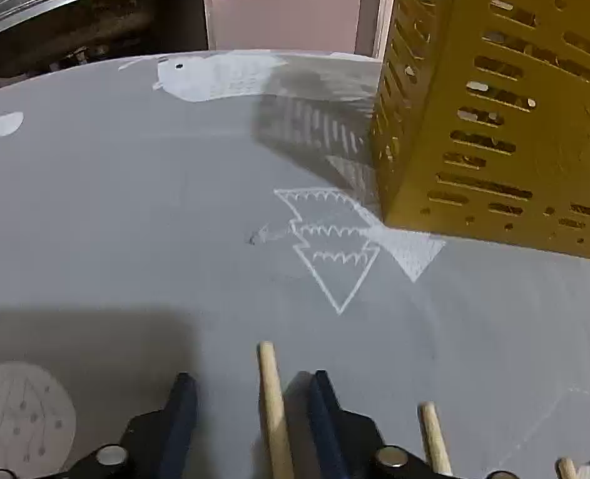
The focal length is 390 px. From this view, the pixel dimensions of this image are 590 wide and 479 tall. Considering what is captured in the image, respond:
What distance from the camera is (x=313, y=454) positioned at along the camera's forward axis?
10.6cm

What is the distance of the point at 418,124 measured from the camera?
0.132 metres

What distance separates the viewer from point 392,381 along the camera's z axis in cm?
12.2

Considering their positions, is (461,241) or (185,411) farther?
(461,241)

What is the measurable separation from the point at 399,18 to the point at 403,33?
1.3 centimetres

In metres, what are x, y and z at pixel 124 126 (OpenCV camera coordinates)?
(-0.095, -0.068, 0.201)

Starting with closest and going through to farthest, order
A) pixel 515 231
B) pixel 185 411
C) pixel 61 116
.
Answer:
pixel 185 411, pixel 515 231, pixel 61 116

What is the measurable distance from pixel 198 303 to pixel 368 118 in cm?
14.9

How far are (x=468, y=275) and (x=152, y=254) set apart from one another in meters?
0.131

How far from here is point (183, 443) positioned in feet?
0.277

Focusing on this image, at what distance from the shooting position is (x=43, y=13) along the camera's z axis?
0.544 m

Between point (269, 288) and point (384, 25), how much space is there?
4.089 feet

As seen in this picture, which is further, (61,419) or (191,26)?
(191,26)

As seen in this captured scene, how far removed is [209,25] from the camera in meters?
0.809

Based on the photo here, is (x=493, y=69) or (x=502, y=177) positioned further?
(x=502, y=177)

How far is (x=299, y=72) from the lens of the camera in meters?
0.246

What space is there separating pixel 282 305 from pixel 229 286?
0.81 inches

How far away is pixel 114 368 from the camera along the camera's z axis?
0.116m

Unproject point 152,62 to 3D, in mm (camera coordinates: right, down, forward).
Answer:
(-99, -133, 249)

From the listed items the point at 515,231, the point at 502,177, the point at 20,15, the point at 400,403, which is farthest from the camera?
the point at 20,15

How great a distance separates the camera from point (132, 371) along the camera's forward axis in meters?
0.116

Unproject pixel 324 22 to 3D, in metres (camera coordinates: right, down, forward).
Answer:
(0.105, -0.664, 1.046)

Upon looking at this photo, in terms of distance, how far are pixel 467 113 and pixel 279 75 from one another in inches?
5.86
